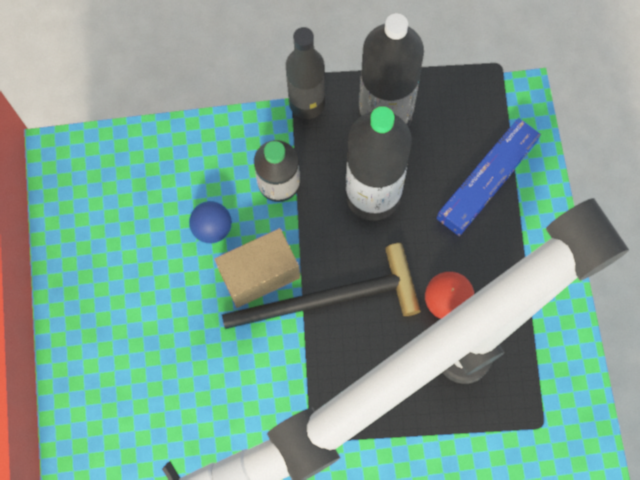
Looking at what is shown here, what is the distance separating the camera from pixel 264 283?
5.138ft

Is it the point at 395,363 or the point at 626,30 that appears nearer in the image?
the point at 395,363

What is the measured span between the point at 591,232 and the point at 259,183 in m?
0.641

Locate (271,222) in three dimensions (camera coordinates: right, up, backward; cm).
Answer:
(-7.7, 2.8, -166.4)

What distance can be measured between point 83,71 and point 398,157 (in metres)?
1.205

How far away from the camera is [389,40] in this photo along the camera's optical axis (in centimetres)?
143.4

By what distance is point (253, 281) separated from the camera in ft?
5.109

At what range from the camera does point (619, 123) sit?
235.9 cm

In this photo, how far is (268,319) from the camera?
1619mm

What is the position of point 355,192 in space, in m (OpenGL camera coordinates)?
(0.053, 0.071, -1.571)

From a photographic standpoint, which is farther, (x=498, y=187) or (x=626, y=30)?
(x=626, y=30)

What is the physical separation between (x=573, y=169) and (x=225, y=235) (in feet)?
3.329

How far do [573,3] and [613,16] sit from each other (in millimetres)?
97

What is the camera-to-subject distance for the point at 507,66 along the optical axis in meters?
2.401

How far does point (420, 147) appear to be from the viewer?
5.565ft

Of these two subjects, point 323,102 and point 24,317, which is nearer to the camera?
point 24,317

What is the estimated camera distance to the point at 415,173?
5.524 feet
